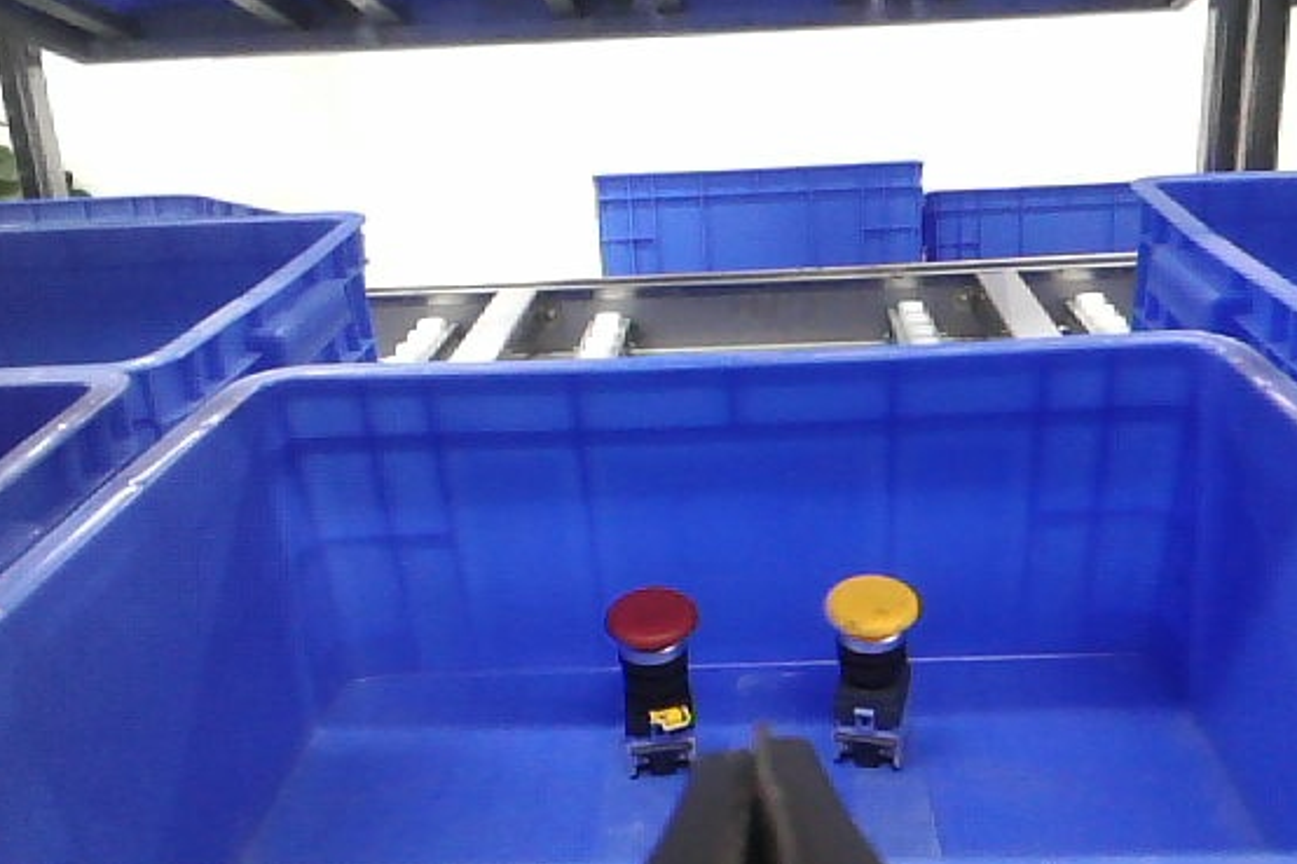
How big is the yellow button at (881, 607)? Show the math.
Actual size ≈ 3.8 cm
Opposite edges: (825, 607), (918, 607)
Size in pixels = 918 - 825 = 93 px
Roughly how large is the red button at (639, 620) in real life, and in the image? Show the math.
Actual size ≈ 3.7 cm
Opposite edges: (607, 620), (696, 620)
Size in pixels = 696 - 607 = 89 px
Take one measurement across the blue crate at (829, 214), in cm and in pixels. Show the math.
Actual size ≈ 42.6 cm
Opposite edges: (600, 226), (920, 212)
Size in pixels = √((920 - 600)² + (226 - 212)²) = 320 px
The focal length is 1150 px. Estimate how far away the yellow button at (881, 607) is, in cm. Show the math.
Depth = focal length × actual size / size in pixels = 1150 × 3.8 / 93 = 47.0 cm
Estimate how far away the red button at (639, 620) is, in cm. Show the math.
Depth = focal length × actual size / size in pixels = 1150 × 3.7 / 89 = 47.8 cm
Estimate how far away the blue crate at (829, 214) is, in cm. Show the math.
Depth = focal length × actual size / size in pixels = 1150 × 42.6 / 320 = 153.1 cm
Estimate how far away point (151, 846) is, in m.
0.399
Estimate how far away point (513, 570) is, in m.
0.545
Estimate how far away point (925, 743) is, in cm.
51.3
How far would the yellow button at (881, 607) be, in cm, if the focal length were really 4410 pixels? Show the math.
Depth = focal length × actual size / size in pixels = 4410 × 3.8 / 93 = 180.2 cm
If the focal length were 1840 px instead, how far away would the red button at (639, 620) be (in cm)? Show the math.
Depth = focal length × actual size / size in pixels = 1840 × 3.7 / 89 = 76.5 cm
